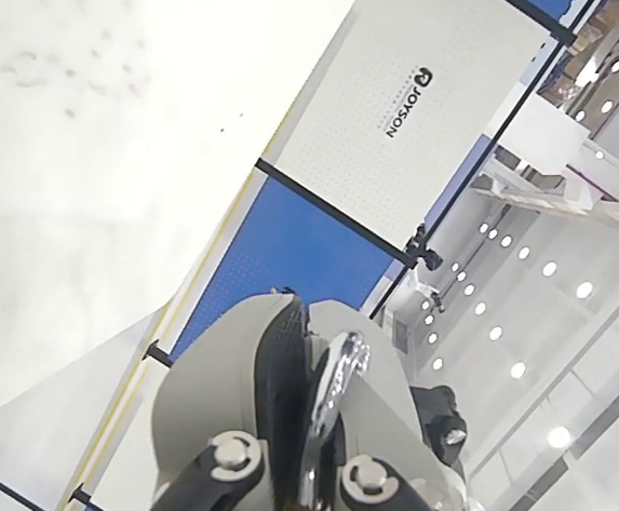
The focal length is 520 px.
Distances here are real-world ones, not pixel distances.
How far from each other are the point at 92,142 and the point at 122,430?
17.422 feet

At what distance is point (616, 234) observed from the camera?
8.242 meters

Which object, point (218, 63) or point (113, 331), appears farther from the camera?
point (113, 331)

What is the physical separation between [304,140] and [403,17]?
86.8 cm

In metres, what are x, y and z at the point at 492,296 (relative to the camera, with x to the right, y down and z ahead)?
(3.369, 0.748, 9.506)

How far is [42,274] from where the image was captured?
1.116 ft

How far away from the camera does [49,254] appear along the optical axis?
33.2 centimetres

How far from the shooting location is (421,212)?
10.638 feet

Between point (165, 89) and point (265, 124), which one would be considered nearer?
point (165, 89)

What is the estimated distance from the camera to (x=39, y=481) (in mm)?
3652

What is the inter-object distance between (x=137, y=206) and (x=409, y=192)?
9.625ft

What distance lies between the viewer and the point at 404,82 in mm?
3144

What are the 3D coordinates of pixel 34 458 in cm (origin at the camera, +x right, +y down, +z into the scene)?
(-182.7, 132.0, 321.2)

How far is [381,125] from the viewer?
321.5cm

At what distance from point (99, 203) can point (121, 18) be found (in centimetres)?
13.2

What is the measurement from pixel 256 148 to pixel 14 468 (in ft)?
10.622

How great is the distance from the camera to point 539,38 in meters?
2.968

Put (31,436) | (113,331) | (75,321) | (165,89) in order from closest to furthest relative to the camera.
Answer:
(165,89) → (75,321) → (113,331) → (31,436)

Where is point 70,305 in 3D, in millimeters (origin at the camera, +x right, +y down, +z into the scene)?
(-194, 40, 417)

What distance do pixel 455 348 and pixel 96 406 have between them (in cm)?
705.4

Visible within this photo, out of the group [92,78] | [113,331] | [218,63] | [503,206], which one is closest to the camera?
[92,78]

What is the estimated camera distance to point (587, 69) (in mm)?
9490

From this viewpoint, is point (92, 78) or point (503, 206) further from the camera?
point (503, 206)
